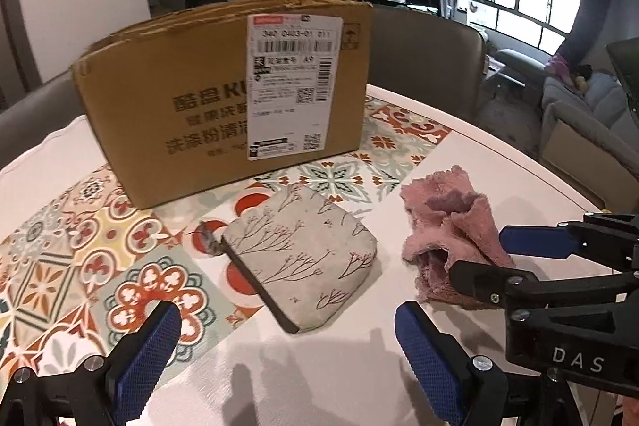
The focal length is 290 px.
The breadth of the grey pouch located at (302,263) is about 3.1 in.
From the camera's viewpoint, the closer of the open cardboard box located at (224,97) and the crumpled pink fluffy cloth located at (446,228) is the crumpled pink fluffy cloth.
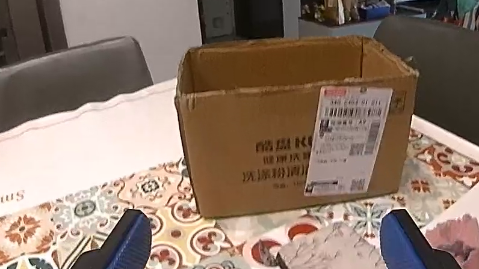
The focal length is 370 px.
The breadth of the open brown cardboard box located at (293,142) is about 9.1 in.
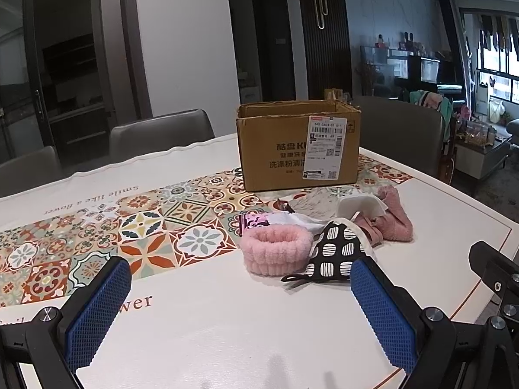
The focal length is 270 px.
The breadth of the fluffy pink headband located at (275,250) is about 3.3 in.
